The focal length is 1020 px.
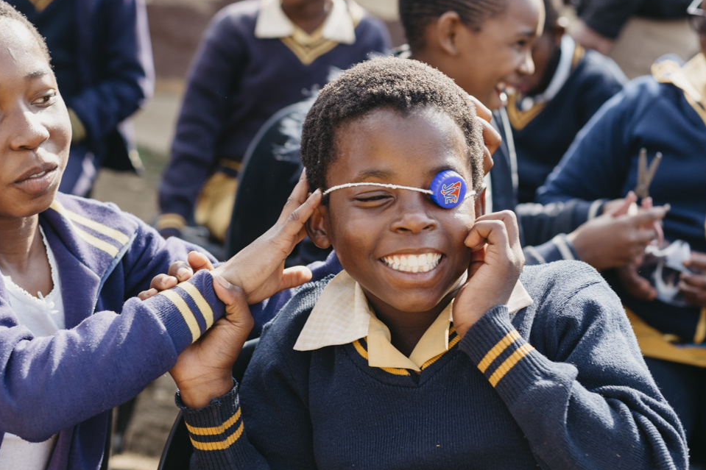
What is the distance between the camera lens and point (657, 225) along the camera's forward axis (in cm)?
247

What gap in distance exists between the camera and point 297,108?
2635mm

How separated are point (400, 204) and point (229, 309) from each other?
0.34m

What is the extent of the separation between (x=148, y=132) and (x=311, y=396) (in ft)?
20.0

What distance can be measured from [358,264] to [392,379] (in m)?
0.21

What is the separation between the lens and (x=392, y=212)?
1710 mm

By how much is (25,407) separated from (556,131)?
2.47 m

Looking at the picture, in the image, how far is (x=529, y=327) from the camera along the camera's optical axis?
1746 mm

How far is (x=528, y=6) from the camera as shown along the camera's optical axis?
263 cm

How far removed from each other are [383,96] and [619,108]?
1.33 m

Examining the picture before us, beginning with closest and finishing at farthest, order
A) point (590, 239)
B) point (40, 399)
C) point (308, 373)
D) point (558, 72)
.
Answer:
point (40, 399), point (308, 373), point (590, 239), point (558, 72)

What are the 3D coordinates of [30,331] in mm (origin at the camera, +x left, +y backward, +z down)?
(536, -1723, 160)

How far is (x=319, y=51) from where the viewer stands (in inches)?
151

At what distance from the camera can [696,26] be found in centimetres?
279

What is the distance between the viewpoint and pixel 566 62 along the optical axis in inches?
142

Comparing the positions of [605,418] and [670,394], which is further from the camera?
[670,394]

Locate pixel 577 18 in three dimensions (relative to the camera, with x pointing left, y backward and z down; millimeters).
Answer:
(-936, -4222, -902)

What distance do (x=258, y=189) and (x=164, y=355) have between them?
3.60ft

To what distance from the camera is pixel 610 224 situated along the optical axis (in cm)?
245

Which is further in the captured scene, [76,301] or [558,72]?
[558,72]

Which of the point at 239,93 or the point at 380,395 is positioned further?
the point at 239,93

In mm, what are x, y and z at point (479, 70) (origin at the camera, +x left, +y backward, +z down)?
(-325, -2609, -421)

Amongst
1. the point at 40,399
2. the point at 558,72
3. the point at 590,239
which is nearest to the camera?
the point at 40,399
